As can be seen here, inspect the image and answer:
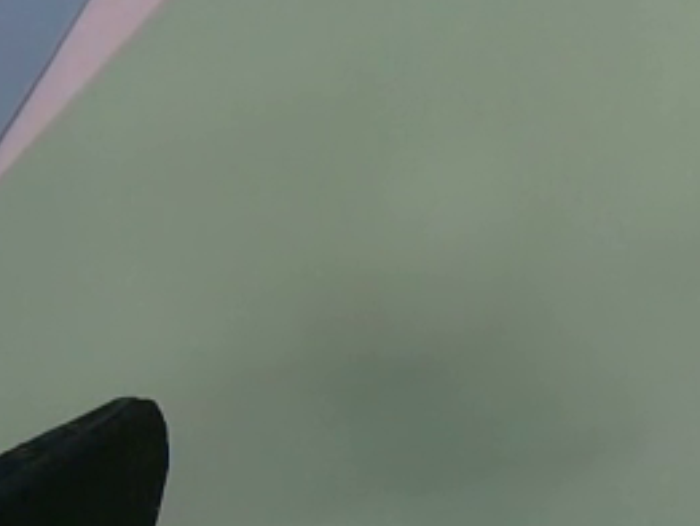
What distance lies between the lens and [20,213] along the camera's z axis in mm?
261

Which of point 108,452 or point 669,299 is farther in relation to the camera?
point 669,299

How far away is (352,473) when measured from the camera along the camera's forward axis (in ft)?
0.834

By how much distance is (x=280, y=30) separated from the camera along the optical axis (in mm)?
254

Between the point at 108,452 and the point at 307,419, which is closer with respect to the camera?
the point at 108,452

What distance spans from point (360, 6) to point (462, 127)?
3.7 cm

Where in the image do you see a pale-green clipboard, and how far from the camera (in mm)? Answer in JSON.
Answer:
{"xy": [454, 269], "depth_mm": 251}

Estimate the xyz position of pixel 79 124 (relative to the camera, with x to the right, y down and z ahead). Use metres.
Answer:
(-0.062, -0.032, 0.259)

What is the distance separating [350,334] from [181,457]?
0.050 metres

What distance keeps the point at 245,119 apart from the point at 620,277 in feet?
0.317

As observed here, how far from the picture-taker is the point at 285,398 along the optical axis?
0.837 feet

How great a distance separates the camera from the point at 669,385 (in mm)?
246

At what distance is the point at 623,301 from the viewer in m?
0.247

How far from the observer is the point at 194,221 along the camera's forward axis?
0.842 ft

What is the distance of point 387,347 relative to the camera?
0.253 m

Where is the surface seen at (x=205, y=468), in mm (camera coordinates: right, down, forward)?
(-34, 49, 257)

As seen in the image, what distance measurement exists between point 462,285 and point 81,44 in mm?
105
